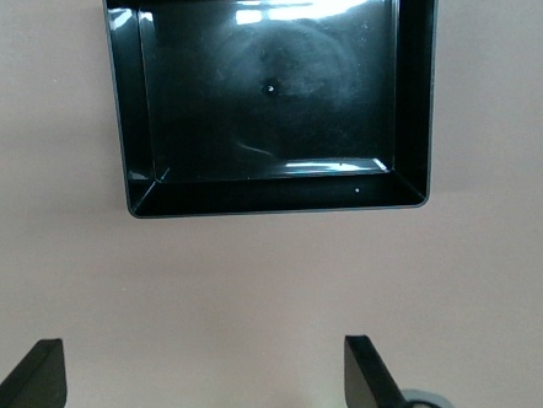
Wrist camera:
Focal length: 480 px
What is the distance between the camera and pixel column 268, row 320? Roughly is fine.
Somewhere near 0.67 m.
How much deeper does pixel column 320, row 334 sit in the image than pixel column 12, row 1? Roughly is fine.
Around 0.15 m deeper.
Pixel column 236, row 35 — depth? Roughly is fine.
About 0.55 m from the camera.
For this image, determine the depth of pixel column 133, row 155. Roughly is fine.
About 0.52 m from the camera.
Estimate depth: pixel column 399, row 119. Roughly is fine.
0.57 m.
Checking: how far is pixel column 359, row 17 from my camera right now? Roughly is fine.
I'd estimate 0.54 m.
